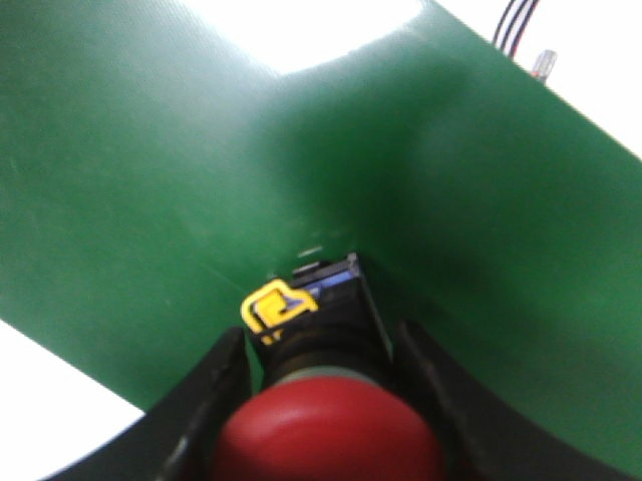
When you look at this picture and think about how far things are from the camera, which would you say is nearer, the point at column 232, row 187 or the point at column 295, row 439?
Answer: That would be the point at column 295, row 439.
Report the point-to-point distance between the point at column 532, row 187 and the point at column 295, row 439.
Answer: I get 10.0 cm.
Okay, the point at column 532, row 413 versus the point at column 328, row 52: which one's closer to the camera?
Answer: The point at column 328, row 52, I think.
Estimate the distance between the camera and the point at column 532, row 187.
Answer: It's roughly 13.8 cm from the lens.
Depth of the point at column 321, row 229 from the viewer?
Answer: Looks like 14.4 cm.
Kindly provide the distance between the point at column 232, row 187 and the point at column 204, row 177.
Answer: My estimate is 0.9 cm.
